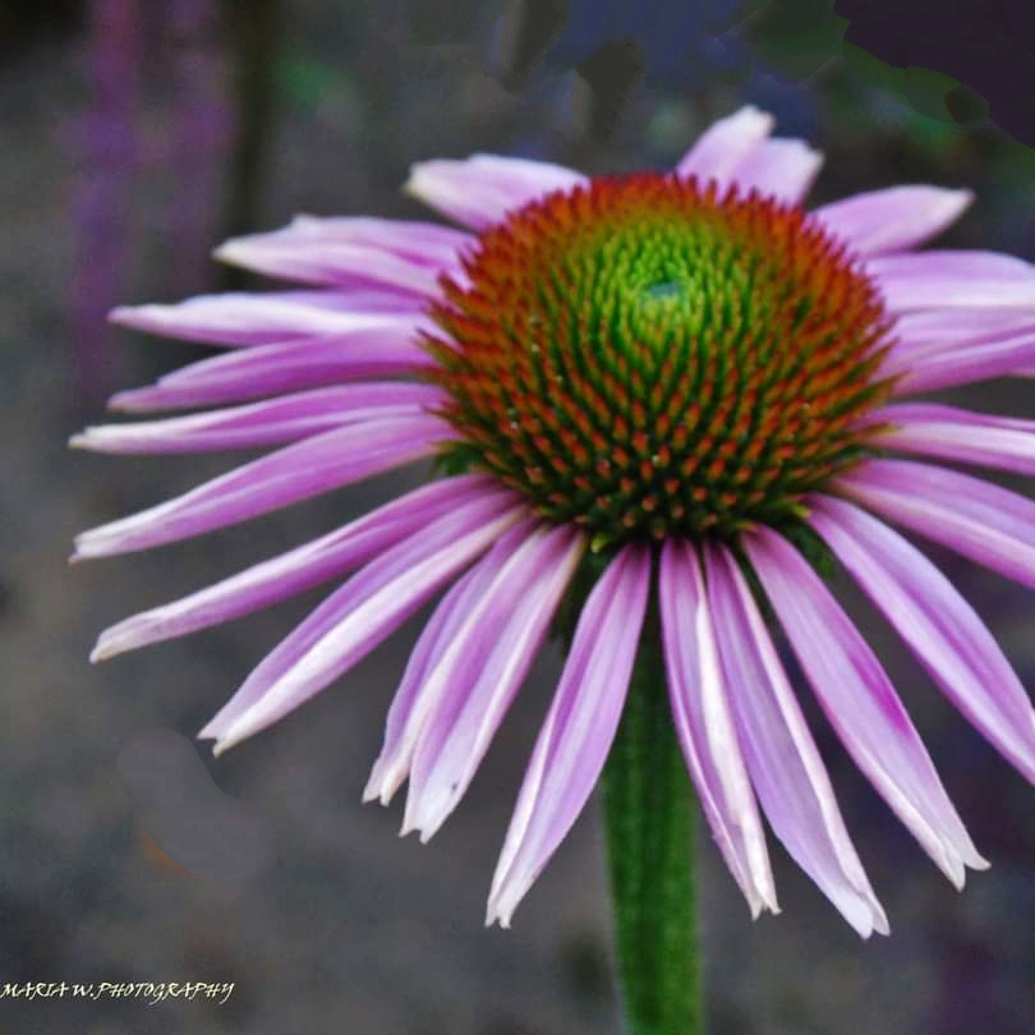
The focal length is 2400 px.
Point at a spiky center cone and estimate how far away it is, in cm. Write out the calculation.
Location: (659, 358)
Opposite edges: (432, 354), (879, 362)
Apparent size = √((879 − 432)² + (362 − 354)²) = 447 px
Physical size ≈ 3.7 cm
Depth = focal length × physical size ÷ apparent size = 2400 × 3.7 ÷ 447 = 19.9 cm
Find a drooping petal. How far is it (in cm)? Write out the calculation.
Location: (298, 566)
Opposite edges: (91, 657), (497, 483)
Apparent size = √((497 − 91)² + (657 − 483)²) = 442 px
Physical size ≈ 3.4 cm
Depth = focal length × physical size ÷ apparent size = 2400 × 3.4 ÷ 442 = 18.5 cm
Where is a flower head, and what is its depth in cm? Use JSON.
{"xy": [662, 481], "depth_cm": 19.2}
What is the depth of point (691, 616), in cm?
18.1
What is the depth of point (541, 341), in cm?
19.8
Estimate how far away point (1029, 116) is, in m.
0.21
